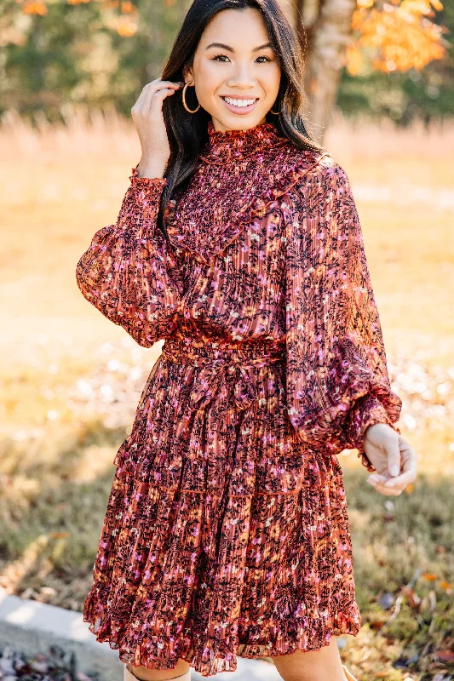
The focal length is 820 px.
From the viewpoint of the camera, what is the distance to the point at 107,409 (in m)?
5.41

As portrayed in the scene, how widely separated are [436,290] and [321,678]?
23.8 ft

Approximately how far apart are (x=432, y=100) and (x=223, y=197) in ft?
85.0

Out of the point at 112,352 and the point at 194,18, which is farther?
the point at 112,352

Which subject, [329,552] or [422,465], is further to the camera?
[422,465]

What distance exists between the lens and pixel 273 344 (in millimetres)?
2084

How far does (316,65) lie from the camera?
5020mm

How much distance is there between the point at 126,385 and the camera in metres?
5.81

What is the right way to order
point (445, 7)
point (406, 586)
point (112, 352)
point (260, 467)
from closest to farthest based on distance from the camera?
point (260, 467), point (406, 586), point (112, 352), point (445, 7)

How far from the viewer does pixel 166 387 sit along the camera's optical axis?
2.15 meters

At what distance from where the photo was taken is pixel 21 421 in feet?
17.2

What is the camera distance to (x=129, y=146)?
48.0ft

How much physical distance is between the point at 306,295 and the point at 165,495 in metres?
0.62

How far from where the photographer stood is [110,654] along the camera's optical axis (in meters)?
2.83

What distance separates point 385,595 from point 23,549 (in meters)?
1.58

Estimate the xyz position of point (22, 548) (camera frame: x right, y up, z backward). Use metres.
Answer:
(-0.91, -0.93, -3.65)

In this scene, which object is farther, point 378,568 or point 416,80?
point 416,80

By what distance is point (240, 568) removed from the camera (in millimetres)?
1994

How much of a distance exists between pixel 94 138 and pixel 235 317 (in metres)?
13.5

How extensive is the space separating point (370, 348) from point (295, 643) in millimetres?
762

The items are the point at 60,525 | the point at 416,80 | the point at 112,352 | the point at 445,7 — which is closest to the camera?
the point at 60,525

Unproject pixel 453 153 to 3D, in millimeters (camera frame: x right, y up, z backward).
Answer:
(4089, 3374, -14836)

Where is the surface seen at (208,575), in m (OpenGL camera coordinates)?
(-0.05, -0.58, -2.04)
